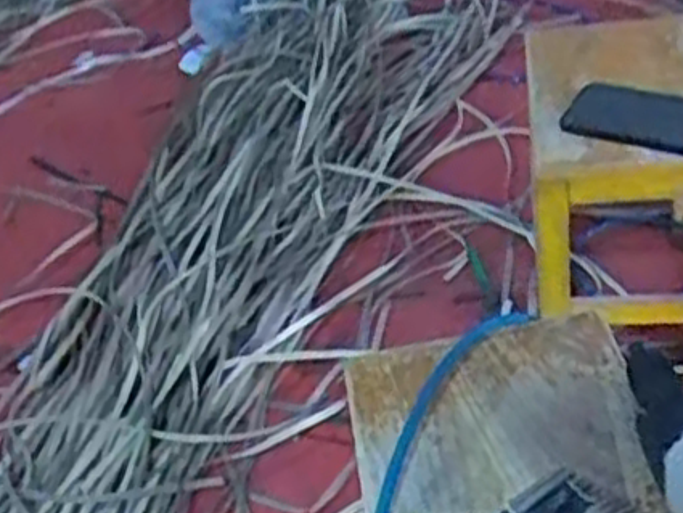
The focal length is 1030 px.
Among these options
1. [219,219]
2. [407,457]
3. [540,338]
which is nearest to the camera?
[407,457]

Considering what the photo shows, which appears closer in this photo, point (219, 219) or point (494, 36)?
point (219, 219)

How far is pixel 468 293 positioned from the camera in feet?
4.04

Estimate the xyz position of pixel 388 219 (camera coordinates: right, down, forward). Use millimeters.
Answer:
(60, -48, 1332)

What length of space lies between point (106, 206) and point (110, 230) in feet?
0.17

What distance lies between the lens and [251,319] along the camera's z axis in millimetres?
1205

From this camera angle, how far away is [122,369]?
45.08 inches

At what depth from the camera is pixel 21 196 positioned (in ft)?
4.76

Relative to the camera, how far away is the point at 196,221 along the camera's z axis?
1391 millimetres

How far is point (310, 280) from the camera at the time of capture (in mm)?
1255

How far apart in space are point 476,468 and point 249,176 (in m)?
0.84

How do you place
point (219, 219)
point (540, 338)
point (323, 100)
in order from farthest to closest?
point (323, 100), point (219, 219), point (540, 338)

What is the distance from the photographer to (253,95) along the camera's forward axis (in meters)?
1.62

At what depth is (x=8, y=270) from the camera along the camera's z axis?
4.408 ft

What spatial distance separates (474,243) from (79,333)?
0.49m

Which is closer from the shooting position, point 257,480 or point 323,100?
point 257,480

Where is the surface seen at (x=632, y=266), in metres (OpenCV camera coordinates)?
(0.345, 0.011, 1.228)

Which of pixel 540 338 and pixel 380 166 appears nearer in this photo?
pixel 540 338

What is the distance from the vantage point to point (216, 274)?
4.155ft

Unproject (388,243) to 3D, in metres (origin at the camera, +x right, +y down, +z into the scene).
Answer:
(0.059, -0.016, 1.301)

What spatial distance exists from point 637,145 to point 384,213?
463mm

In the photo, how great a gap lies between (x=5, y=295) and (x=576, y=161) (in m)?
0.77

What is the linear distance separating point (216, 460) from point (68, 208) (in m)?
0.53
